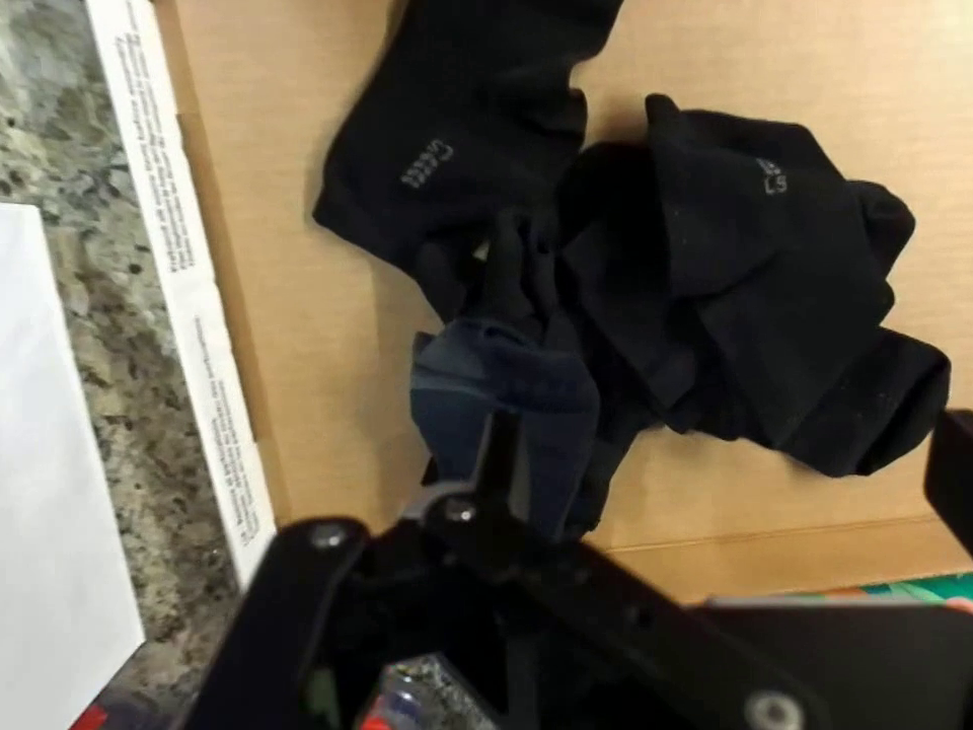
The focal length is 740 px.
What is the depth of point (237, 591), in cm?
39.5
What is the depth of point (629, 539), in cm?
38.6
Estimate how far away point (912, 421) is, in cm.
34.9
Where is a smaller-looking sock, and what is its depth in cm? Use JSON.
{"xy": [871, 419], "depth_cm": 34.7}
